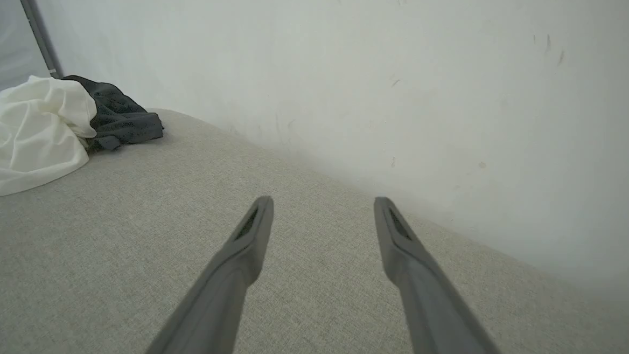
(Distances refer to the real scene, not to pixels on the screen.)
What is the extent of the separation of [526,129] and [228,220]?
36.6cm

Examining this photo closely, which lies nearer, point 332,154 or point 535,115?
point 535,115

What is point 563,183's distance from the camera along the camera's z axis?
313 millimetres

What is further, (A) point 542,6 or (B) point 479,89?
(B) point 479,89

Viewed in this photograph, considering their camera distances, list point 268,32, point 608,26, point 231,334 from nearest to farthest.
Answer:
point 231,334 < point 608,26 < point 268,32

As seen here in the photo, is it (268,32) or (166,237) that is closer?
(166,237)

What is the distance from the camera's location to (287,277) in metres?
0.229

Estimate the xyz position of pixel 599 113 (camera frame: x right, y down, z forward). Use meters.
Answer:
(0.309, -0.068, 0.263)

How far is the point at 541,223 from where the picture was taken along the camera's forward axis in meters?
0.349

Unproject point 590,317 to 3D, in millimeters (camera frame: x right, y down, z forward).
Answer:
(257, 132, 229)

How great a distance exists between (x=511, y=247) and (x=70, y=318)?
0.510 metres

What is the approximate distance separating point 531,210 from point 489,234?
72 mm

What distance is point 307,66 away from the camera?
459 mm

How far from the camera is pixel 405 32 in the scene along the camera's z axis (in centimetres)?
34.2

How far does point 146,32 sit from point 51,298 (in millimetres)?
751

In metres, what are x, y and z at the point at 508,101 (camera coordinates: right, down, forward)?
(0.237, -0.092, 0.310)

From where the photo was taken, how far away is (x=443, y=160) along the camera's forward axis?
39.1 centimetres

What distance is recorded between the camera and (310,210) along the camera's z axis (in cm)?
30.9

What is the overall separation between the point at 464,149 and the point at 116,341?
41.9 centimetres

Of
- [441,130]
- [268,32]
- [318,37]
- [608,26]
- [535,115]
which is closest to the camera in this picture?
[608,26]

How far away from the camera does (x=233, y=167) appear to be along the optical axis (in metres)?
0.373

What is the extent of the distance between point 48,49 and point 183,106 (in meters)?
1.163

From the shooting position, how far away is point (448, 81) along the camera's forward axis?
1.113ft
